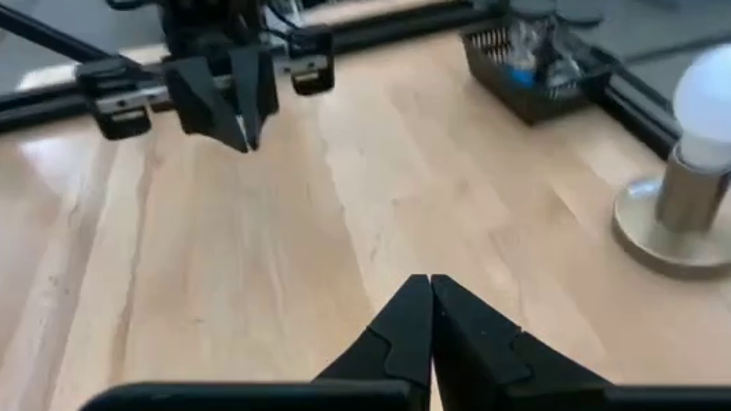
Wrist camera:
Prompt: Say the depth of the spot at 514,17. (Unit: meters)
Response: 0.465 meters

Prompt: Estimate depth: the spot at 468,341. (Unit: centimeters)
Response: 7.0 centimeters

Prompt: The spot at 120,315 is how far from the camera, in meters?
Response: 0.365 meters

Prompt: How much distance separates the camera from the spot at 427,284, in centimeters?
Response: 9.8 centimeters

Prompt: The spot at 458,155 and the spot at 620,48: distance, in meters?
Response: 2.248 meters

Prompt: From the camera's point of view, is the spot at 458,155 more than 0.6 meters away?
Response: No

